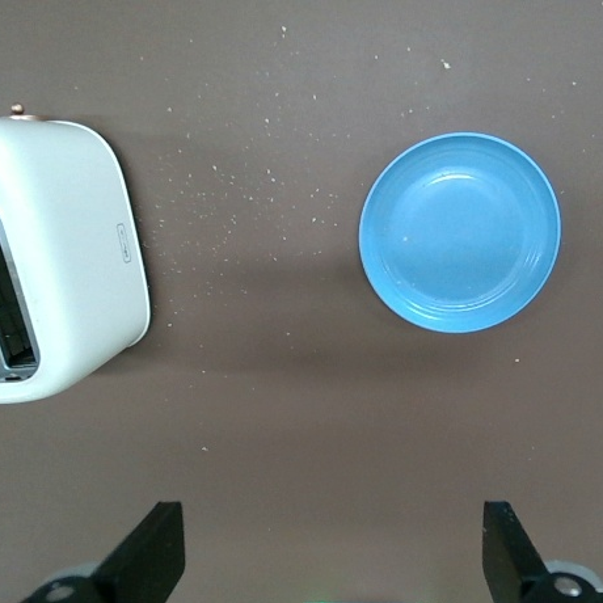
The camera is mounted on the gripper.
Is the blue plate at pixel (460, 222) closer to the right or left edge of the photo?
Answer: Right
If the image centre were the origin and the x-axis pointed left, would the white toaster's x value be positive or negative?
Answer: Positive
